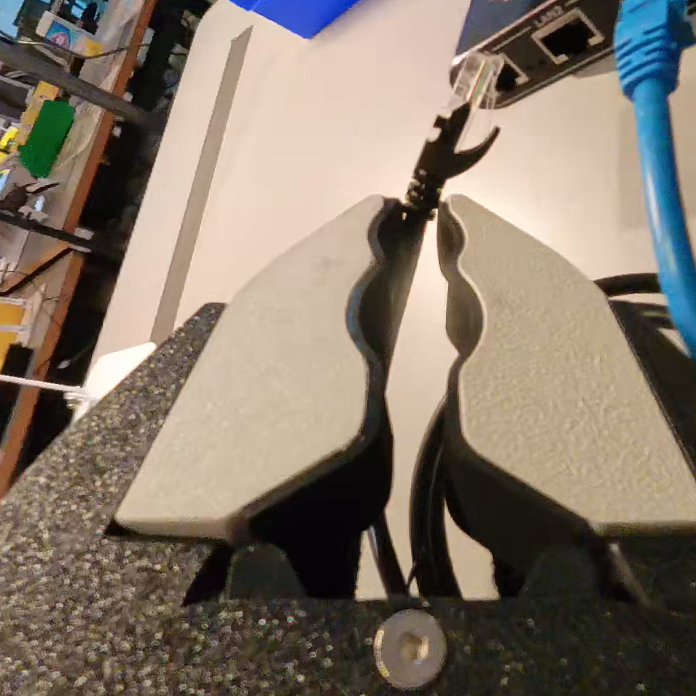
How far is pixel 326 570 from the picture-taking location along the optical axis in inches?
9.65

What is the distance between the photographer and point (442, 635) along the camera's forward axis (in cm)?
5.5

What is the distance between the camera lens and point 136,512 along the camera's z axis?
0.071m

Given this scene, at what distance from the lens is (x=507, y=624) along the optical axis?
0.055m

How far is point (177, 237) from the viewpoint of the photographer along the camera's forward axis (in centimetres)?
56.1

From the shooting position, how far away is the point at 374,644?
0.181 ft

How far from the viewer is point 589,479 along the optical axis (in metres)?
0.068

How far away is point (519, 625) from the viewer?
5.5 cm

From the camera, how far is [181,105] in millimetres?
693

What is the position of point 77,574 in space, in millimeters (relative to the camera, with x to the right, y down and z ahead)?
(-26, 21, 67)
